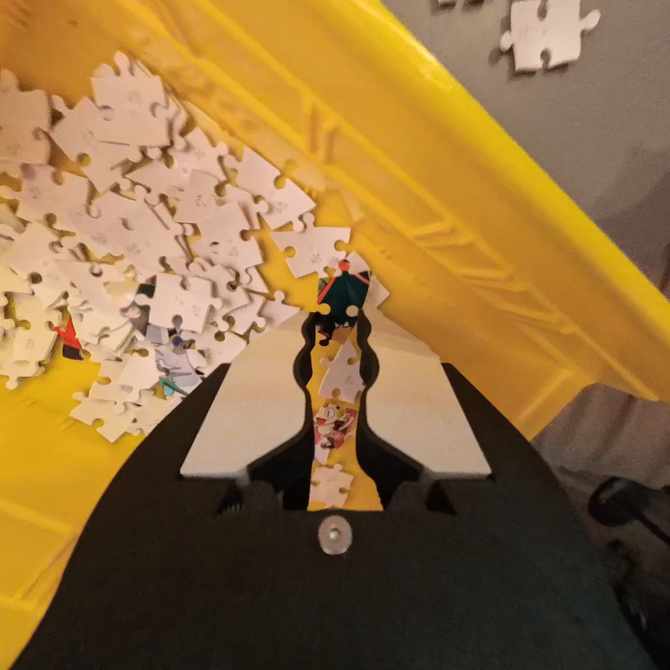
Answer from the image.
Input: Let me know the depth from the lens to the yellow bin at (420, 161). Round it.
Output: around 7 centimeters
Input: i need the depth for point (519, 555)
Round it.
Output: around 5 centimeters
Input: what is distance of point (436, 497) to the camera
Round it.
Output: around 6 centimeters
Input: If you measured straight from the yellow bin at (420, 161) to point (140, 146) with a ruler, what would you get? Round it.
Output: around 13 centimeters
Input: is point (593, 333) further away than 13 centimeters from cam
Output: no
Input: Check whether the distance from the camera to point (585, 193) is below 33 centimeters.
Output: yes
